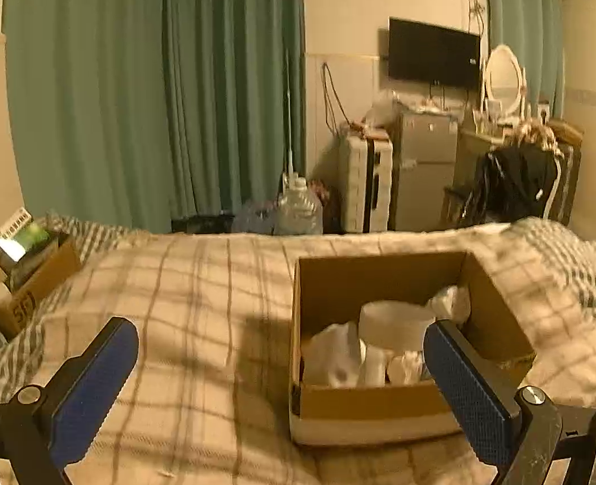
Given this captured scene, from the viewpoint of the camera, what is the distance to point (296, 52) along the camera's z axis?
1.959 m

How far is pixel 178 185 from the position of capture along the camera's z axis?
2.292m

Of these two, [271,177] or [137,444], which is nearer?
[137,444]

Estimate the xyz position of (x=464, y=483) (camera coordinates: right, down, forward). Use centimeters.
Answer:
(16.0, 23.1, 24.4)

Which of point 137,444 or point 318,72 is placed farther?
point 318,72

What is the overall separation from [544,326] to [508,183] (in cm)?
116.9

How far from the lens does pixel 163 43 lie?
1.886 metres

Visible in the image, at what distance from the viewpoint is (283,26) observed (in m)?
1.912

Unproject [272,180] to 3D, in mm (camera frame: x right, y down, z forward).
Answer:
(-173, -416, 2320)

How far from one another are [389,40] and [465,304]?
2094 millimetres

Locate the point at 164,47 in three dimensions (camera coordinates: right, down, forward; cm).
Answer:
(-86.8, -126.4, 189.6)

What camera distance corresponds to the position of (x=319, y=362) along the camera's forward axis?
1.182 feet

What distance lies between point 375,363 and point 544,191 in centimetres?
143.0

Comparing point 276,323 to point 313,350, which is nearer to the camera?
point 313,350

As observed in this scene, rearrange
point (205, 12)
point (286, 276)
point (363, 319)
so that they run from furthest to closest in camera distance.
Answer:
1. point (205, 12)
2. point (286, 276)
3. point (363, 319)

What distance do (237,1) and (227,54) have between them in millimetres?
381

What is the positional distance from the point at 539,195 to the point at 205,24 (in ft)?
7.076

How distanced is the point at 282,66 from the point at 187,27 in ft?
2.308

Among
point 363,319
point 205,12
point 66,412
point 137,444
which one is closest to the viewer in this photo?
point 66,412

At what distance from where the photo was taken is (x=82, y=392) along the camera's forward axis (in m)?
0.070

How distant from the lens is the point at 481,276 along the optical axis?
367 mm

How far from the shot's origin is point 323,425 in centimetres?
27.3

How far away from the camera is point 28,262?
44.7cm
